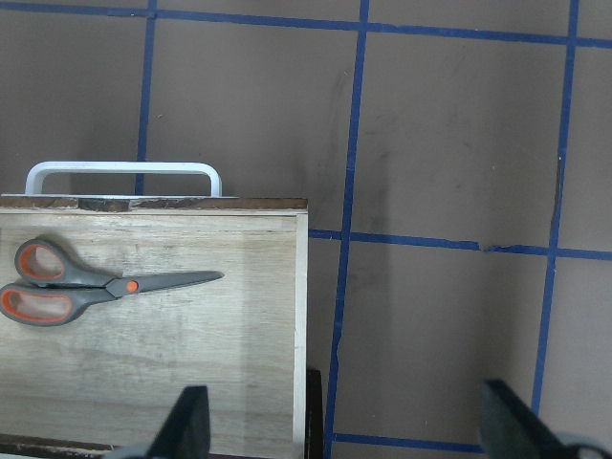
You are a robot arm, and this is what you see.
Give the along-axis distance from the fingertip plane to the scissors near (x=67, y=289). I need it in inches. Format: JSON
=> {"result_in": 9.4}
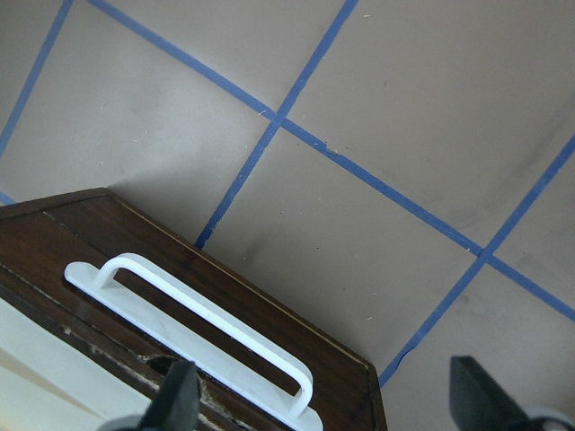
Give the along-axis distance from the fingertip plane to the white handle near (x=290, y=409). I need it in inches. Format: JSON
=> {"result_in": 4.6}
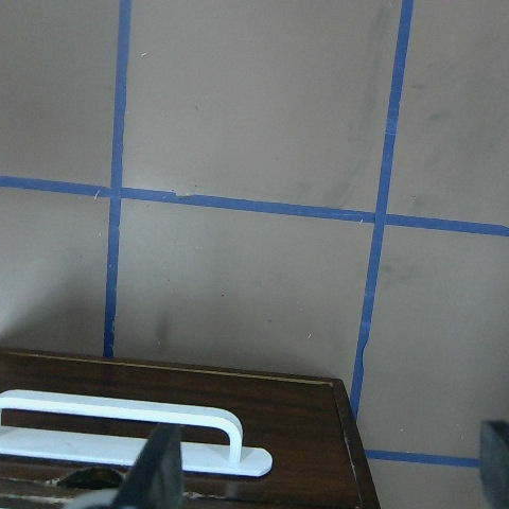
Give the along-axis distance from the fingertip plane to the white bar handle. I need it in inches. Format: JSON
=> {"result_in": 6.0}
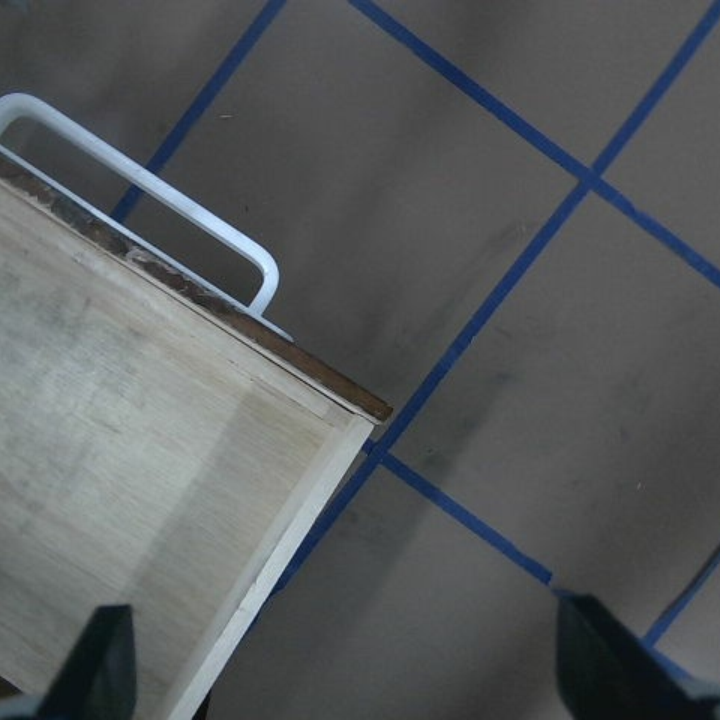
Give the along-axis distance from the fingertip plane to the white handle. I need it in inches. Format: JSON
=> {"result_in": 7.8}
